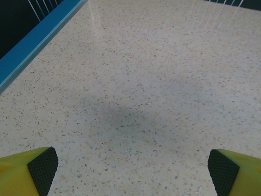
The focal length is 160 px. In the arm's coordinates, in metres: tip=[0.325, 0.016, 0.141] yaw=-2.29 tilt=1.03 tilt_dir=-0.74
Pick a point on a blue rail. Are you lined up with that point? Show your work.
Blue rail: at (37, 41)
Going straight down, the gripper lands at: (129, 178)
Error right in the image ≈ -0.206 m
Error up in the image ≈ 0.264 m
Image right, in the arm's axes = (cos(yaw), sin(yaw)) = (cos(-2.29), sin(-2.29)) = (-0.659, -0.752)
Image up, in the arm's axes = (-sin(yaw), cos(yaw)) = (0.752, -0.659)
Move = error right × image right + error up × image up = -0.206 × (-0.659, -0.752) + 0.264 × (0.752, -0.659) = (0.334, -0.019) m
Target = tip + move = (0.325, 0.016) + (0.334, -0.019) = (0.659, -0.003) m
Length of the move = √(0.334² + (-0.019)²) = 0.335 m
Lined up (within 0.02 m)? 0.335 ≥ 0.02, so no
